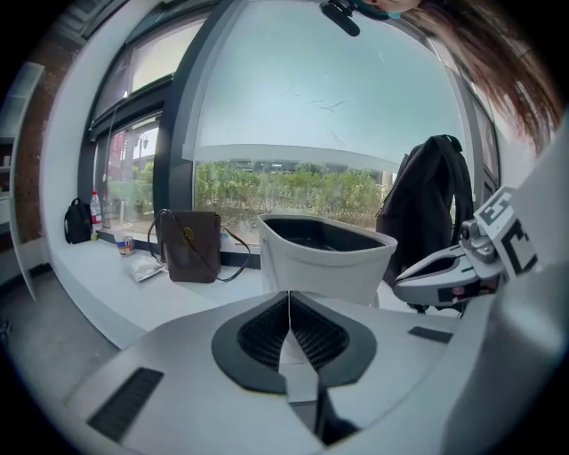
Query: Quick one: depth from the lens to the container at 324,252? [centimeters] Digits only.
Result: 11.7
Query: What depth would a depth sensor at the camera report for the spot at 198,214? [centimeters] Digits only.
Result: 30.5
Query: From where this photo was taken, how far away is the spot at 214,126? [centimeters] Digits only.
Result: 37.6
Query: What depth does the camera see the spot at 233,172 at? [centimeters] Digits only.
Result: 42.8
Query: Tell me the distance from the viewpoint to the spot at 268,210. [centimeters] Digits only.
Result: 46.5
